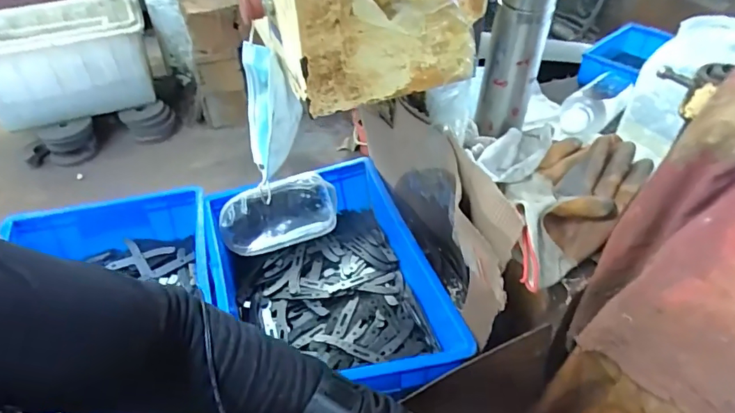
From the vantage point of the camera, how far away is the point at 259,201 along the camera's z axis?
31.99 inches

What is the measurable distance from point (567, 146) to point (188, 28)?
1921 millimetres

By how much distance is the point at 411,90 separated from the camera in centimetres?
52.8

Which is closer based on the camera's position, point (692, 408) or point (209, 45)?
point (692, 408)

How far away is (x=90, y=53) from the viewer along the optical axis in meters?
1.932

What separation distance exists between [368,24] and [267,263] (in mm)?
481

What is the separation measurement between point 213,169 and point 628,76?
162.3 cm

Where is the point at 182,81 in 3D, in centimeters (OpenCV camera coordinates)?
(-87.9, -59.4, 232.1)

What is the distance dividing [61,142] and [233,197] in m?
1.624

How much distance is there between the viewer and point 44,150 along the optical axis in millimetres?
2024

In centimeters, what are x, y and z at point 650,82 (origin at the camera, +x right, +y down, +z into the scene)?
(35.9, -15.8, 62.0)

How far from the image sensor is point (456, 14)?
483 mm

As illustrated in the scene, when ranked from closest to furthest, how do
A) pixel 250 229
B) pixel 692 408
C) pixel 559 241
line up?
pixel 692 408, pixel 559 241, pixel 250 229

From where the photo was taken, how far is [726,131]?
0.385 m

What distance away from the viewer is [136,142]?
2.230 meters

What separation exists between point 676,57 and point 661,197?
302 mm

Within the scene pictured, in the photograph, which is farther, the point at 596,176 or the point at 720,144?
the point at 596,176

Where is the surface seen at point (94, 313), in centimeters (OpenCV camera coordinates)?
(-16.8, 6.6, 29.9)

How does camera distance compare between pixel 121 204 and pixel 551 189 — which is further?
pixel 121 204

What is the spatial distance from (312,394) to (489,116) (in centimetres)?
43.4

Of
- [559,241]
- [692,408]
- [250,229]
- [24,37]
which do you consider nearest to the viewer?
[692,408]

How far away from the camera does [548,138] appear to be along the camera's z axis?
0.594 meters

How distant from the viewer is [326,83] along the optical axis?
479 millimetres
